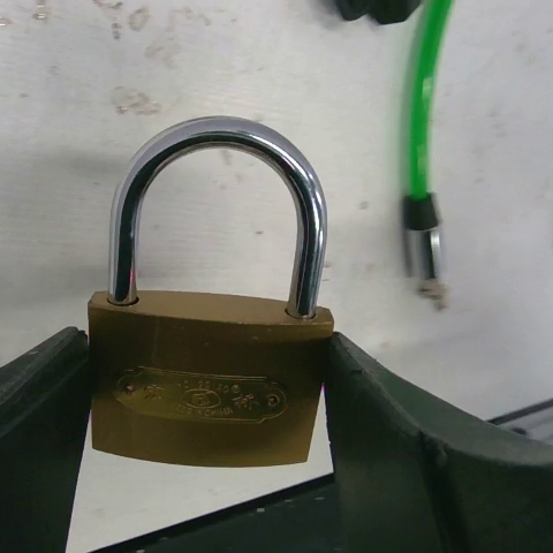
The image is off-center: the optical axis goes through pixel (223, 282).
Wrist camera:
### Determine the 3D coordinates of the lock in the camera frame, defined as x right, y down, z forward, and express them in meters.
(-0.003, 0.020, 0.131)

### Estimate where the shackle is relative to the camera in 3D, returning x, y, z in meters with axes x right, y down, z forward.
(-0.005, -0.036, 0.119)

